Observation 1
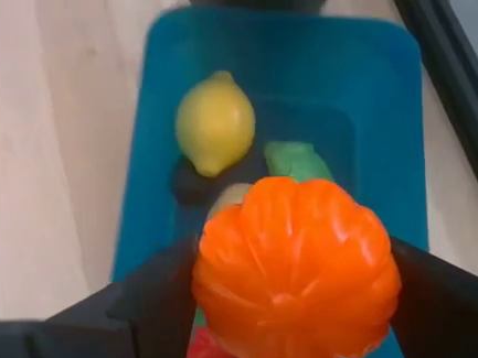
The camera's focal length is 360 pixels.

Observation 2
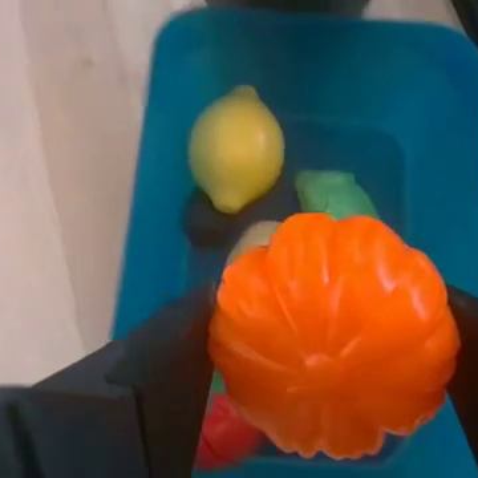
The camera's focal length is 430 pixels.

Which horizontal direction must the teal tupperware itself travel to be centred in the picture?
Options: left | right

left

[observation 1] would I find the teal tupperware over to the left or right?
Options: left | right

right

